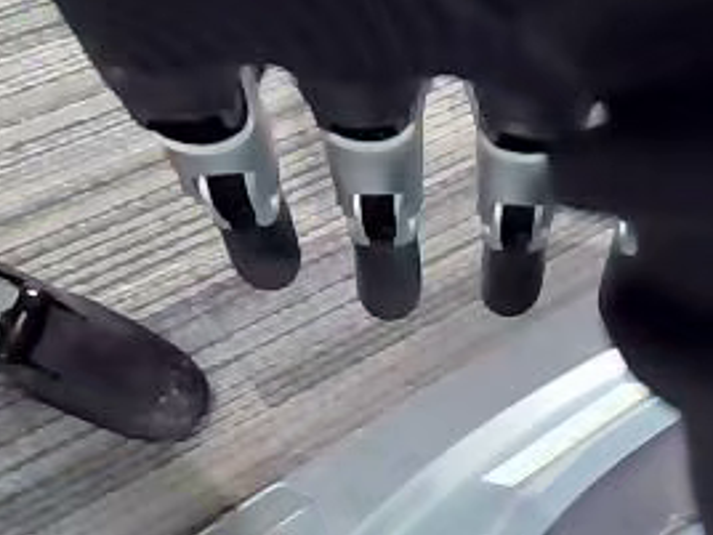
<question>Could you check which is nearer to the camera, point column 493, row 33 or point column 363, row 336? Reply in plain English.</question>
<answer>Point column 493, row 33, I think.</answer>
<question>Can you tell how far point column 235, row 429 is from the camera? Reply in plain English.</question>
<answer>56.5 centimeters, roughly.</answer>
<question>Depth estimate for point column 139, row 3, please. Reply in plain English.</question>
<answer>9.4 centimeters.</answer>
<question>distance camera point column 440, row 262
Reply in plain English.</question>
<answer>Close to 62.2 centimeters.</answer>
<question>Going by depth from the camera, is point column 208, row 246 the nearer one relative to point column 671, row 400?</question>
<answer>No.</answer>
